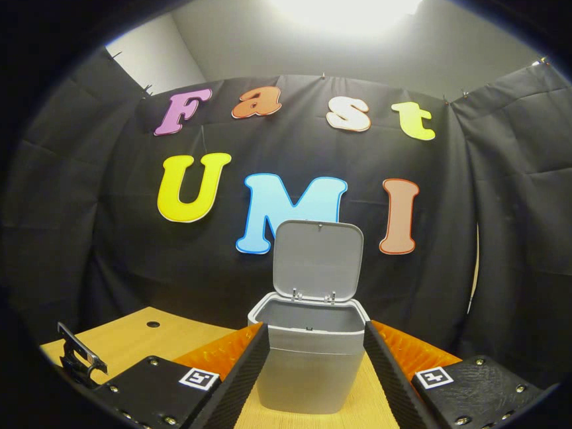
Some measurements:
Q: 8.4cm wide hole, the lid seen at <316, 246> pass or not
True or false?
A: false
